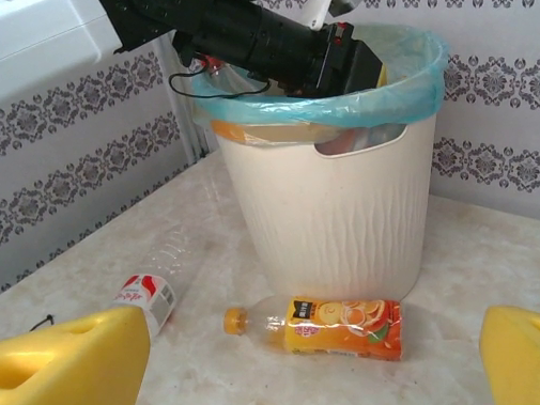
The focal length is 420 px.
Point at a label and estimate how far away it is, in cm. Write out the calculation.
Pixel: (353, 328)
Edges: (286, 326), (400, 331)
Size in the image = √((400 - 286)² + (331 - 326)²) = 114 px
Physical size ≈ 12.1 cm
Distance = focal length · physical size / size in the image = 420 · 12.1 / 114 = 44.6 cm
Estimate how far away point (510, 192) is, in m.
0.65
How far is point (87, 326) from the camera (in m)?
0.08
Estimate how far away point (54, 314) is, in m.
0.58
